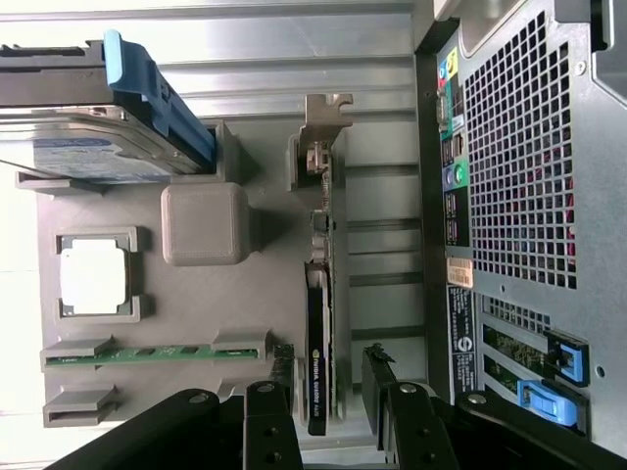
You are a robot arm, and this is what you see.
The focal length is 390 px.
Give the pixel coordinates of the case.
<519, 148>
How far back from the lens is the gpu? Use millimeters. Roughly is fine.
201
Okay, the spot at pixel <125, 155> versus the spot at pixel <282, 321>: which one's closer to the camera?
spot at pixel <125, 155>
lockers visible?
no
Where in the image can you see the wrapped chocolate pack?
wrapped chocolate pack not visible
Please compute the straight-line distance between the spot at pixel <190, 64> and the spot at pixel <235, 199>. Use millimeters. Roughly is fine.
192
